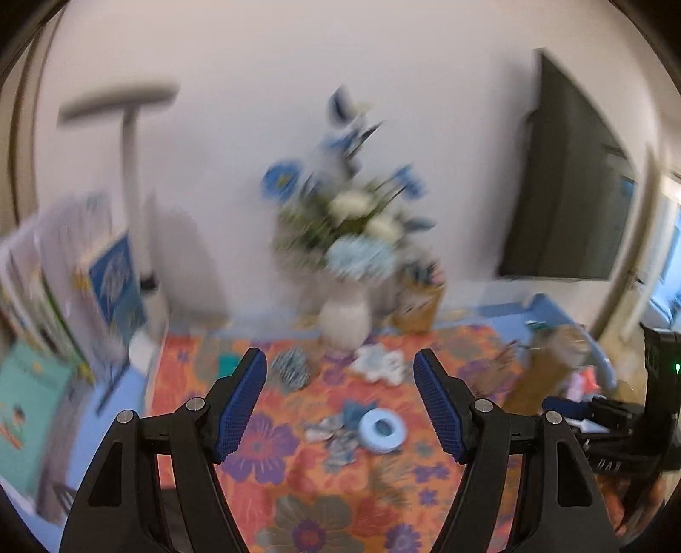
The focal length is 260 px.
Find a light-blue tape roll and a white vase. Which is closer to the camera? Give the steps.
Light-blue tape roll: at (381, 429), depth: about 31.0 cm
White vase: at (344, 321), depth: about 41.7 cm
Comparison: 31.0 < 41.7
Closer to the camera: light-blue tape roll
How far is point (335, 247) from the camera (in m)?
0.363
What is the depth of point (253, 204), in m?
0.414
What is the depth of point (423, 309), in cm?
49.7
